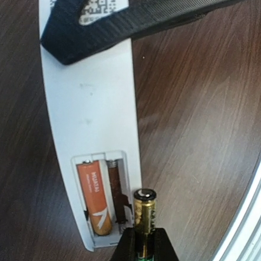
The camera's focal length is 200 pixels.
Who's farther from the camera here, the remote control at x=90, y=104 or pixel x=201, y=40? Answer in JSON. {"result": "pixel x=201, y=40"}
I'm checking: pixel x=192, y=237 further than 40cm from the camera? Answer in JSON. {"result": false}
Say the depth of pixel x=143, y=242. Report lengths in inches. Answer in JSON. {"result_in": 3.4}
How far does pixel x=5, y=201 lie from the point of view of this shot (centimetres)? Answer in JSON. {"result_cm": 22.5}
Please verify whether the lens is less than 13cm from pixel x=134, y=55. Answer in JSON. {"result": false}
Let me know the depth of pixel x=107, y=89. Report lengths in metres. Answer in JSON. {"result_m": 0.073}
